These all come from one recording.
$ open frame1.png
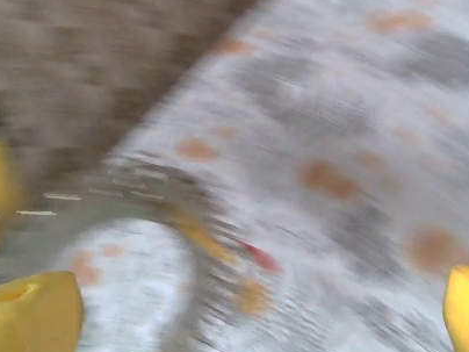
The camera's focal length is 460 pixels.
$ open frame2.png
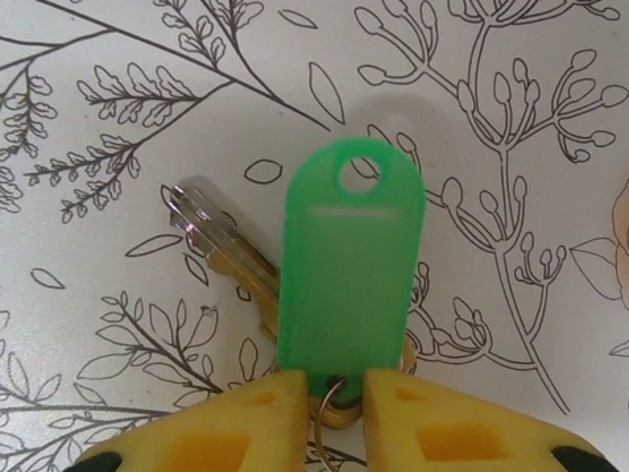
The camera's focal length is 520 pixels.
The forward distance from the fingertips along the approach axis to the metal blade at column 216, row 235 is 8 millimeters.
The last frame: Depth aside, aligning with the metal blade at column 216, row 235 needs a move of 20 millimeters to the left and 28 millimeters up.
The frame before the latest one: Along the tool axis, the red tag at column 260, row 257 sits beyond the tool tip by 264 millimeters.
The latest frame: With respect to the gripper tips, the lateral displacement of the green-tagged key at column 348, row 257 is 2 millimeters to the right.
